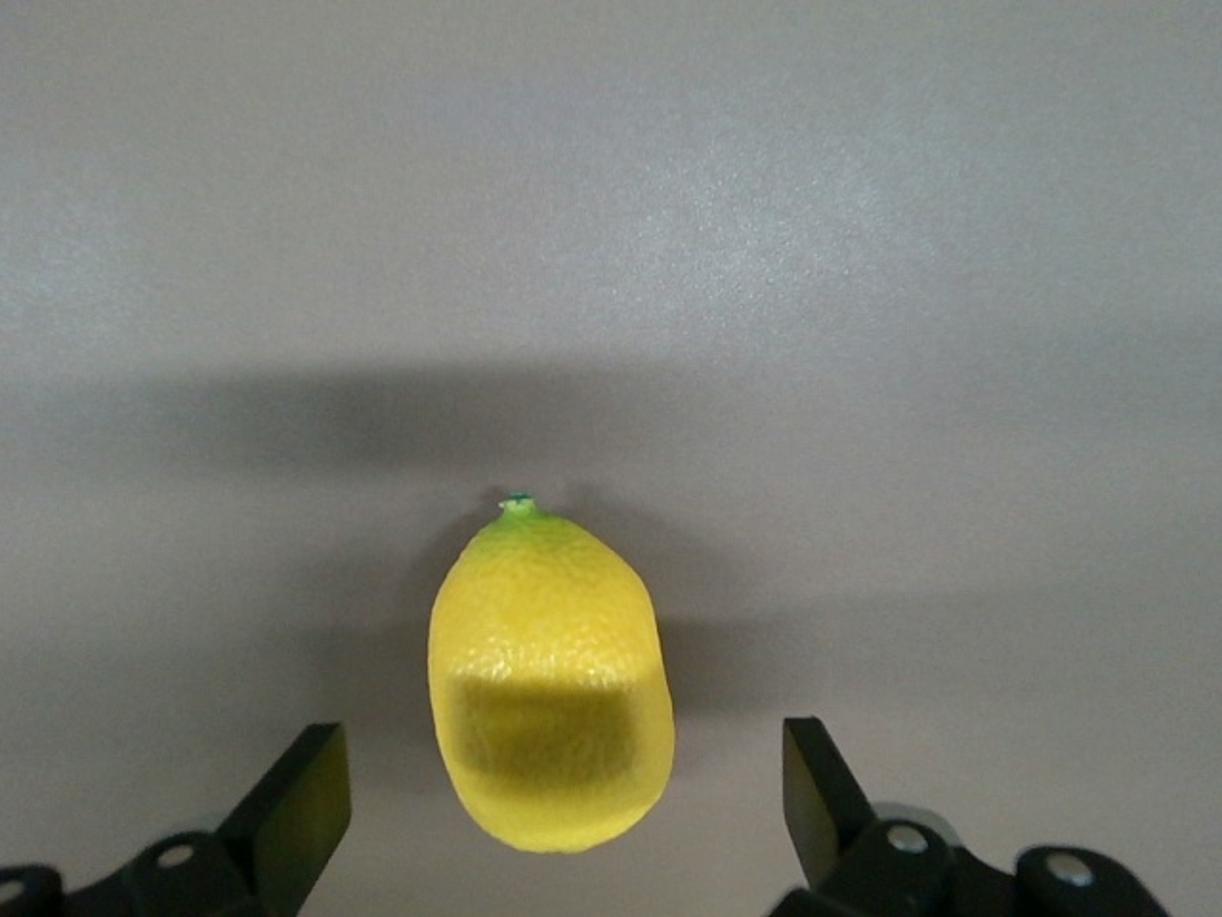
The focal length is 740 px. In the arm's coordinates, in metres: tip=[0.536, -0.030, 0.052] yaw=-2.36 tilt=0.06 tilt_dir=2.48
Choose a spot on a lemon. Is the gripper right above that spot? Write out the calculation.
Lemon: pixel (548, 696)
Where the gripper would land: (567, 725)
Error right in the picture ≈ -0.004 m
Error up in the picture ≈ 0.007 m
Picture right, in the arm's axes = (cos(yaw), sin(yaw)) = (cos(-2.36), sin(-2.36)) = (-0.710, -0.704)
Picture up, in the arm's axes = (-sin(yaw), cos(yaw)) = (0.704, -0.710)
Move = error right × picture right + error up × picture up = -0.004 × (-0.710, -0.704) + 0.007 × (0.704, -0.710) = (0.008, -0.002) m
Goal = tip + move = (0.536, -0.030) + (0.008, -0.002) = (0.544, -0.032) m
Length of the move = √(0.008² + (-0.002)²) = 0.008 m
Lined up (within 0.02 m)? 0.008 < 0.02, so yes
